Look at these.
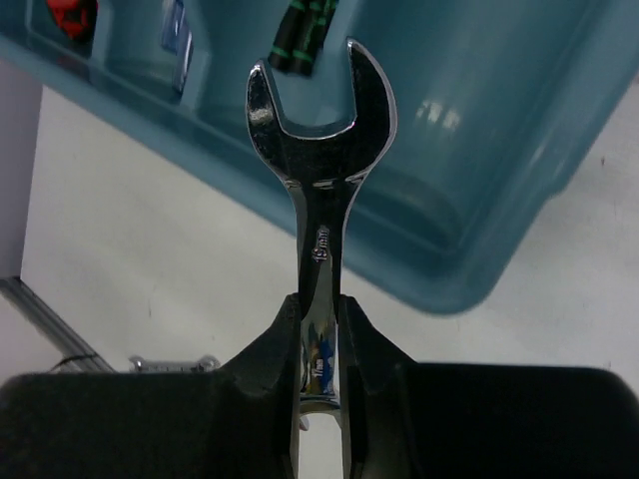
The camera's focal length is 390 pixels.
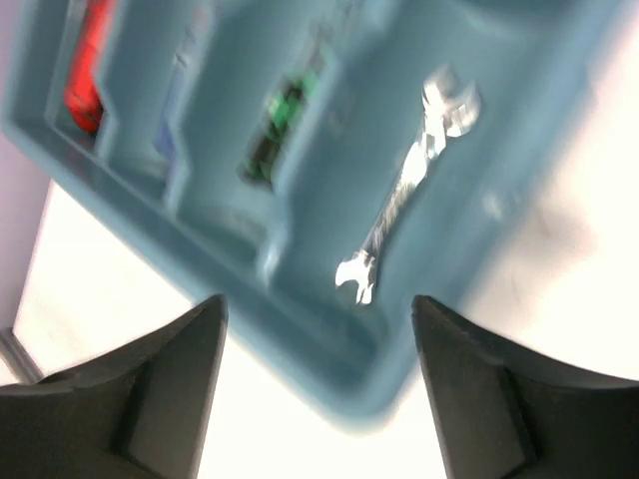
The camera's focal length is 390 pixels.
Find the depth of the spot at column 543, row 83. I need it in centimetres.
18.2 centimetres.

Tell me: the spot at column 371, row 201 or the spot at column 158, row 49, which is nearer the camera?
The spot at column 371, row 201, I think.

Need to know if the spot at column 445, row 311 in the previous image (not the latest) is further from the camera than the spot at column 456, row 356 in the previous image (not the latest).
no

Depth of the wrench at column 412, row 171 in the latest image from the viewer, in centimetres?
About 28.7 centimetres from the camera.

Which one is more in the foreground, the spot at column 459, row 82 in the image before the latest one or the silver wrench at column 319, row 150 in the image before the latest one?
The closer one is the silver wrench at column 319, row 150 in the image before the latest one.

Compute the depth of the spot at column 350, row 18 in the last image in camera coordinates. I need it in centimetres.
31.3 centimetres from the camera.

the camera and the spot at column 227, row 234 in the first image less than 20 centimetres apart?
no

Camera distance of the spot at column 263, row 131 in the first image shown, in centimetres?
The camera is 10.0 centimetres from the spot at column 263, row 131 in the first image shown.

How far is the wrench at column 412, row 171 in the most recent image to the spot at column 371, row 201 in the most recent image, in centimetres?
Estimated: 3.8 centimetres.

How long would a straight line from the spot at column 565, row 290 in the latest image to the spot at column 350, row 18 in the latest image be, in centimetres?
That's roughly 25.8 centimetres.

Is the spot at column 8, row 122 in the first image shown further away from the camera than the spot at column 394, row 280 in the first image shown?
yes

